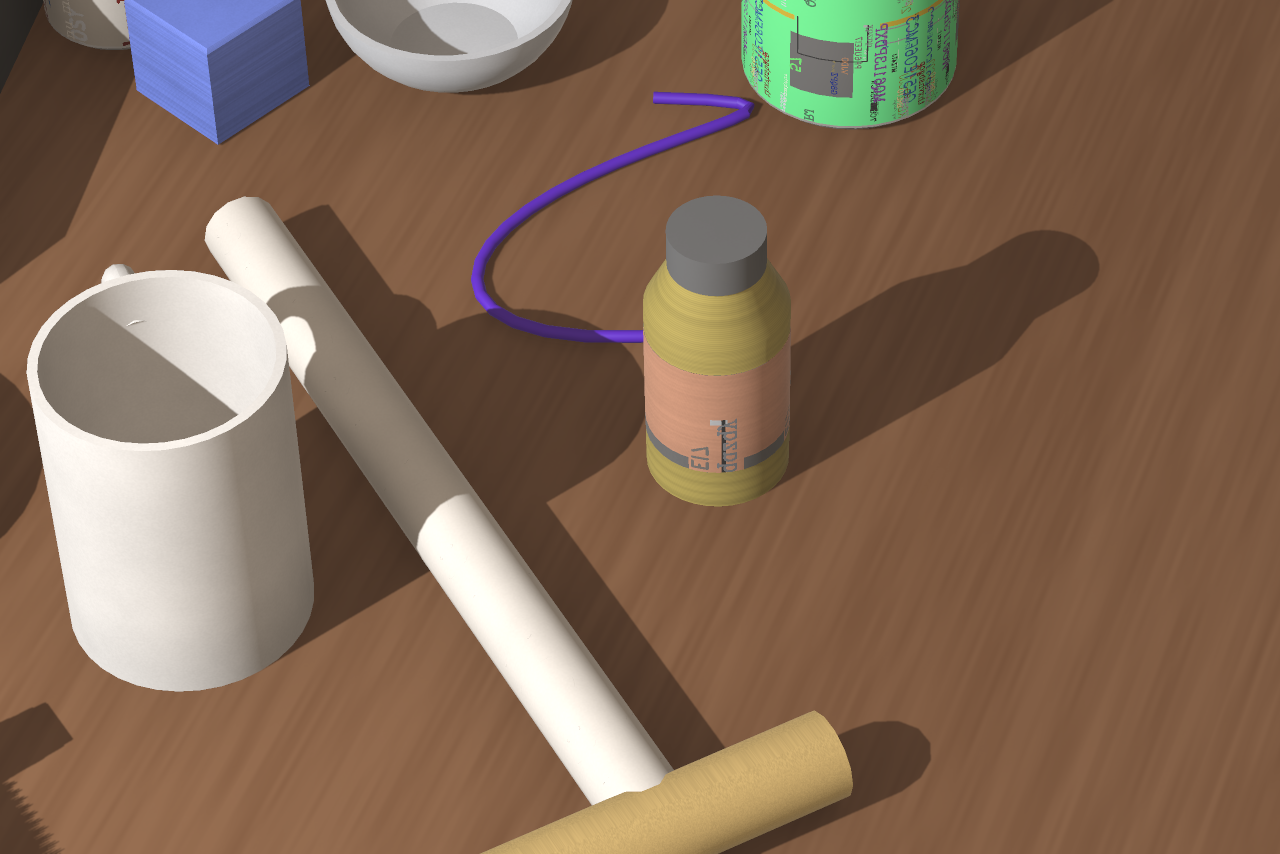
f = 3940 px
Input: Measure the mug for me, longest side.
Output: It's 12.5 cm long.
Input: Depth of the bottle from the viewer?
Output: The bottle sits about 117.0 cm away.
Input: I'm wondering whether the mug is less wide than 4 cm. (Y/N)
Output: N.
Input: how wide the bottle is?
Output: 4.4 cm or so.
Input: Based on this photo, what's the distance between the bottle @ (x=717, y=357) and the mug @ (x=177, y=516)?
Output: Close to 17.0 cm.
